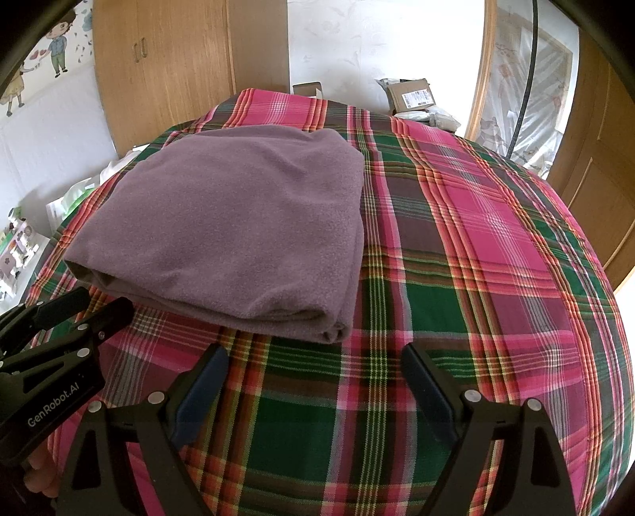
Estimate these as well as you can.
Measured from the camera, the spot at (387,214) is 7 in away.
By my estimate, the spot at (492,189) is 9 in from the camera.
The spot at (181,215) and the spot at (346,396) sit about 5 in from each other.
